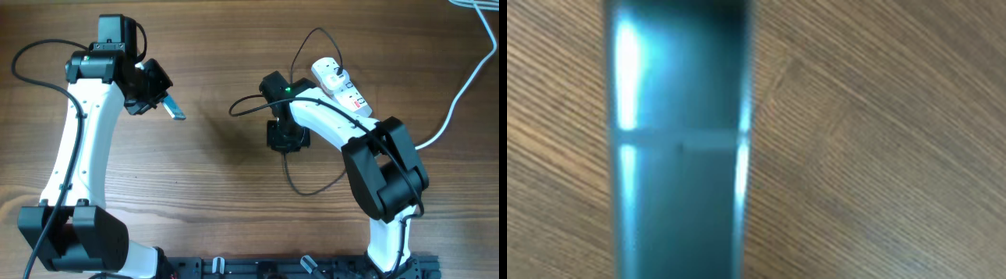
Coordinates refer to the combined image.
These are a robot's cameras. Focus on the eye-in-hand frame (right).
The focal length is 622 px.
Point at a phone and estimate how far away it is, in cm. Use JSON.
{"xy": [684, 228], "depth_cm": 5.3}
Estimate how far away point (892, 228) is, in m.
0.32
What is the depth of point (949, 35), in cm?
30.3
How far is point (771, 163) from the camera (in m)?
0.29
